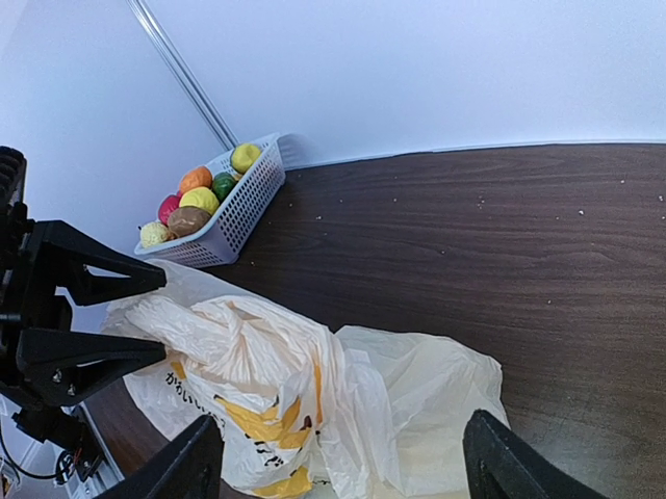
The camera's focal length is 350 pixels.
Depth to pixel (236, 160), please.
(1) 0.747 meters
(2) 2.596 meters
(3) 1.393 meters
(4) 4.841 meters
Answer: (1) 0.747 meters
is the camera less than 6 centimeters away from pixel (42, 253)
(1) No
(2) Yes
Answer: (1) No
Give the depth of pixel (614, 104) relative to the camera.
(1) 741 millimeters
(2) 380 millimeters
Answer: (2) 380 millimeters
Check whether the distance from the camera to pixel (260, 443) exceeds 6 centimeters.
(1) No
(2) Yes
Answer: (2) Yes
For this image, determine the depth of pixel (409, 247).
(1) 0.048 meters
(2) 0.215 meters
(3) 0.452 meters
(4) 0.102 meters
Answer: (3) 0.452 meters
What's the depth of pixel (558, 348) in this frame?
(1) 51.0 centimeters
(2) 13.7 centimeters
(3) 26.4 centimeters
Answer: (3) 26.4 centimeters
